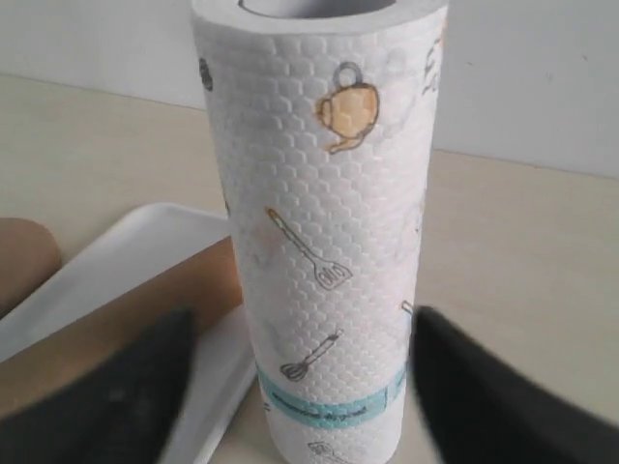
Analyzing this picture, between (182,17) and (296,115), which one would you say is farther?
(182,17)

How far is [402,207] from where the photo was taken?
16.6 cm

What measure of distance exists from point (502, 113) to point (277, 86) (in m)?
0.455

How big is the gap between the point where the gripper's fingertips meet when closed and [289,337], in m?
0.080

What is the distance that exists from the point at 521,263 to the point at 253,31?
359 mm

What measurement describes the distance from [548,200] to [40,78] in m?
0.767

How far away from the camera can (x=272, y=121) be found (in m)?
0.139

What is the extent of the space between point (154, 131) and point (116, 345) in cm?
39.8

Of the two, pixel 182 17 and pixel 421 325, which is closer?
pixel 421 325

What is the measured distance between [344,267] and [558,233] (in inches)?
13.78

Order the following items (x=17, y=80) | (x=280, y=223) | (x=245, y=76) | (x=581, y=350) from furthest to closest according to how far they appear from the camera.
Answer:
(x=17, y=80) → (x=581, y=350) → (x=280, y=223) → (x=245, y=76)

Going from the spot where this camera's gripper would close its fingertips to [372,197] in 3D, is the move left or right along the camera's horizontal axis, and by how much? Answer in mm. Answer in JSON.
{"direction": "right", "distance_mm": 22}

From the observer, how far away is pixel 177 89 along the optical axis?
68.1 cm

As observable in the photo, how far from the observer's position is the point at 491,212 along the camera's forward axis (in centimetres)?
47.4

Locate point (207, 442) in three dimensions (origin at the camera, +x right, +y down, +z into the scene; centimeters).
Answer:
(-5.8, 13.4, 27.9)

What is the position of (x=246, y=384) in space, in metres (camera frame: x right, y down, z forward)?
(-0.040, 0.112, 0.312)

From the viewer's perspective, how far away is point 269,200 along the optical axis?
0.158 m

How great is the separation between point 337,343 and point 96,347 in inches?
6.68

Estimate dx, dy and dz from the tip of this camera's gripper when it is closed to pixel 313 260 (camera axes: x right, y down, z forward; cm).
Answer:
(0.3, -1.5, 4.8)

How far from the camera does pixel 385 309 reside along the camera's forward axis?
19.3 cm

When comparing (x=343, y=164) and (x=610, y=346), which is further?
(x=610, y=346)

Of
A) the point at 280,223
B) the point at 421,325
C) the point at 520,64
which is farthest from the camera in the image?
the point at 520,64

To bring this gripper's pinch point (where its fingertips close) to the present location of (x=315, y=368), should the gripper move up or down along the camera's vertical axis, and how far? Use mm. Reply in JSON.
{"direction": "down", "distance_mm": 36}

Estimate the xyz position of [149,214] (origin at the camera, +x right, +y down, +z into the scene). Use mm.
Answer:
(-157, 2, 472)

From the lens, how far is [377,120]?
13.9cm

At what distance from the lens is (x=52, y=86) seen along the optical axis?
0.779 metres

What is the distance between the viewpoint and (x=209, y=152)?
587 millimetres
